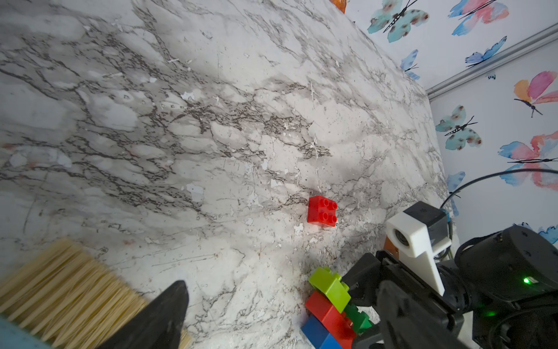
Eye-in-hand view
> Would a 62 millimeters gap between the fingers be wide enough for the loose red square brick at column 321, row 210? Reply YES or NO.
YES
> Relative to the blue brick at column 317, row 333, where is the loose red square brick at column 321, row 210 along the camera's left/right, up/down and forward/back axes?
13 millimeters to the right; 111 millimeters up; 40 millimeters forward
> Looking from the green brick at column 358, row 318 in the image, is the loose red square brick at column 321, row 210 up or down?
up
